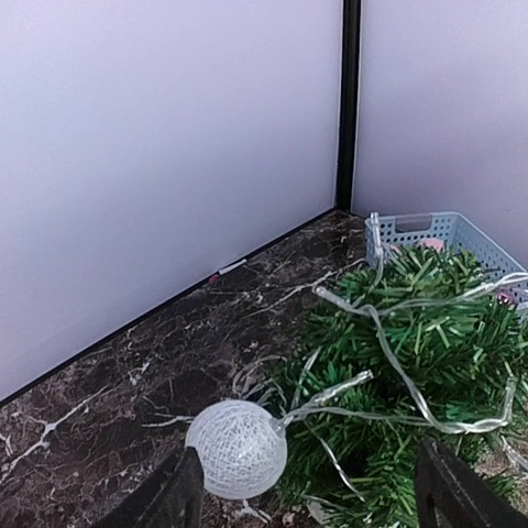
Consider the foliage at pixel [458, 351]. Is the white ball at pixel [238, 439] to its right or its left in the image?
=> Left.
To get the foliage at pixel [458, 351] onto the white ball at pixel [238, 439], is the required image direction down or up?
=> Down.
